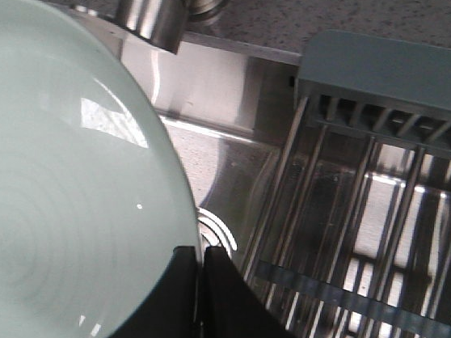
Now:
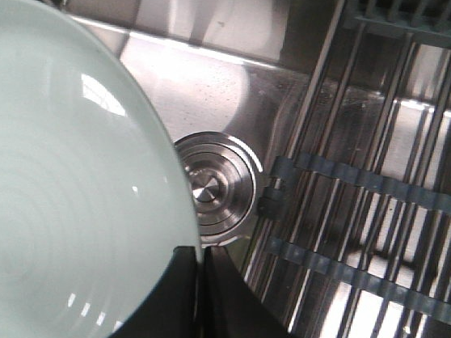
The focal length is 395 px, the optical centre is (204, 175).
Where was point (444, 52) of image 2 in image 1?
[407, 150]
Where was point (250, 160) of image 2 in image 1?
[224, 236]
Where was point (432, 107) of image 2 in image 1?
[403, 183]
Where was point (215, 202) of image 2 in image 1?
hidden
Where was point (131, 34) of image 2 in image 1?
hidden
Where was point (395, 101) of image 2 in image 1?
[366, 176]
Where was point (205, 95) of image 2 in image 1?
hidden
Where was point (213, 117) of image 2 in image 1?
hidden
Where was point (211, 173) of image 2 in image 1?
hidden
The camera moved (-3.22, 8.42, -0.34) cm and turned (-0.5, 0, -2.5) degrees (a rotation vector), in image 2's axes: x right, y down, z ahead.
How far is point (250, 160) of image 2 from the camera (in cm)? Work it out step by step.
Same point in image 1: (224, 236)
Lens distortion: small
Corrected for the turn = (224, 236) rotated by (0.5, 0, 2.5) degrees = (221, 233)
Parallax in y = 233 - 160 = 73 px
Pixels from centre = 233 - 175 = 58 px
Depth = (focal length × move down - pixels from centre × move ahead) / parallax = (395 × 8.42 - 58 × (-0.34)) / 73 = (3325.9 - (-19.72)) / 73 = 3345.62 / 73 = 45.8 cm
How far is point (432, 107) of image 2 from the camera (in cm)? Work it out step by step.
Same point in image 1: (403, 183)
Lens distortion: small
Corrected for the turn = (403, 183) rotated by (0.5, 0, 2.5) degrees = (402, 188)
Parallax in y = 188 - 107 = 81 px
Pixels from centre = 188 - 175 = 13 px
Depth = (focal length × move down - pixels from centre × move ahead) / parallax = (395 × 8.42 - 13 × (-0.34)) / 81 = (3325.9 - (-4.42)) / 81 = 3330.32 / 81 = 41.1 cm
